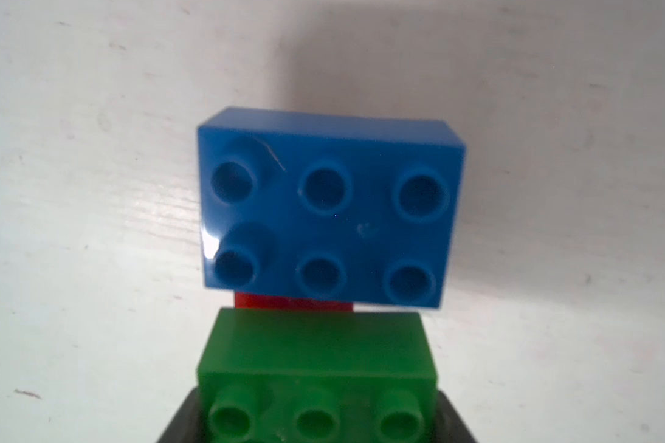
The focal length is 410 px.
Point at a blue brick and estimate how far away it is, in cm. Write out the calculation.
Location: (329, 208)
Endpoints: (201, 199), (454, 215)
Size in the image = √((454 - 201)² + (215 - 199)²) = 254 px
Real size ≈ 4.5 cm
Depth = focal length · real size / size in the image = 410 · 4.5 / 254 = 7.3 cm
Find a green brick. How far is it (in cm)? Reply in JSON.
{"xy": [314, 364], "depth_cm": 7.6}
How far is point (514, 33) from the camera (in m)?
0.098
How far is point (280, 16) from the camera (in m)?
0.100
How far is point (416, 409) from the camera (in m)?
0.073
